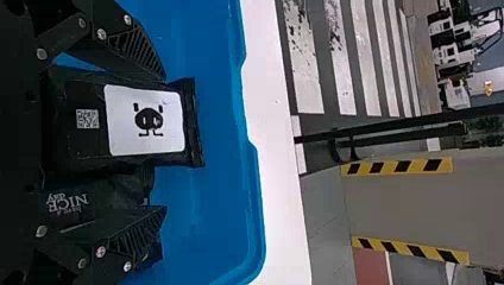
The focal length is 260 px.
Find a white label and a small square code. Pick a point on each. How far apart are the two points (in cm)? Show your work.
White label: at (144, 111), depth ≈ 21.3 cm
Small square code: at (88, 121), depth ≈ 18.0 cm
Gap across the image ≈ 2.8 cm
Depth gap = 21.3 − 18.0 = 3.3 cm
Distance = √(gap across the image² + depth gap²) = √(2.8² + 3.3²) = 4.3 cm
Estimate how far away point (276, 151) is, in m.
0.393
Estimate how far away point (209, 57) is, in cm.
25.9
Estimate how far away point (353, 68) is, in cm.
282.8
